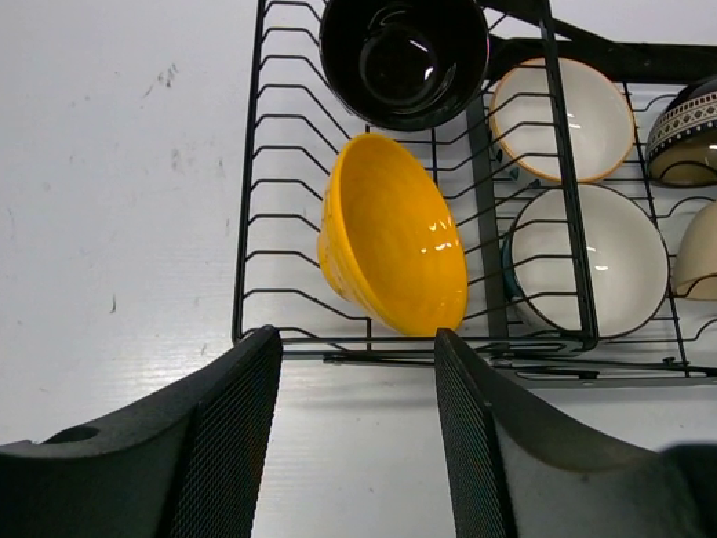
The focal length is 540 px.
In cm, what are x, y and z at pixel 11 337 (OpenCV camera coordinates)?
(-26.4, 5.2, 41.5)

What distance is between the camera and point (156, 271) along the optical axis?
1.433 ft

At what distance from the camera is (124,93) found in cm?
48.9

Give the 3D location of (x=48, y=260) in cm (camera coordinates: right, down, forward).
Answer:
(-24.7, -0.7, 43.6)

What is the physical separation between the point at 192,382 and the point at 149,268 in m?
0.362

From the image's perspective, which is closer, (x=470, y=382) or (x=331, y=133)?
(x=470, y=382)

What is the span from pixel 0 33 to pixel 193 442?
1.879 ft

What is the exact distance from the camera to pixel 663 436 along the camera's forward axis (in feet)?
1.328

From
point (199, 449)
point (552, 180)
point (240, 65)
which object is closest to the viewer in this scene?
point (199, 449)

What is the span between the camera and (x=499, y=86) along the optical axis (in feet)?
1.344

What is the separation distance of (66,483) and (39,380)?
0.417m

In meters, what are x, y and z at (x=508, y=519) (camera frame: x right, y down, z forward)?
(0.019, 0.032, 0.067)

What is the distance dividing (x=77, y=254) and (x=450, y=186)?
31.2 centimetres

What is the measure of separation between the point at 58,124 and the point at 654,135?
0.500 meters

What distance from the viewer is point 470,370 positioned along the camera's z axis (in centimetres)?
10.8

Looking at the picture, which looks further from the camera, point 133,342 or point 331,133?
point 331,133

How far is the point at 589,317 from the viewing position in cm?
30.5

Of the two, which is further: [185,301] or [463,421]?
[185,301]

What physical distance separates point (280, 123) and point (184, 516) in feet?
1.444

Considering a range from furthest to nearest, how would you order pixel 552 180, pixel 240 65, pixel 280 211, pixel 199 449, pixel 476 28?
pixel 240 65 > pixel 280 211 > pixel 552 180 > pixel 476 28 > pixel 199 449

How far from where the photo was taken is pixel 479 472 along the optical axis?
0.087 metres

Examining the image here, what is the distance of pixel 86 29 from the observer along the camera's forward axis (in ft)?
1.673

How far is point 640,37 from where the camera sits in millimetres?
534
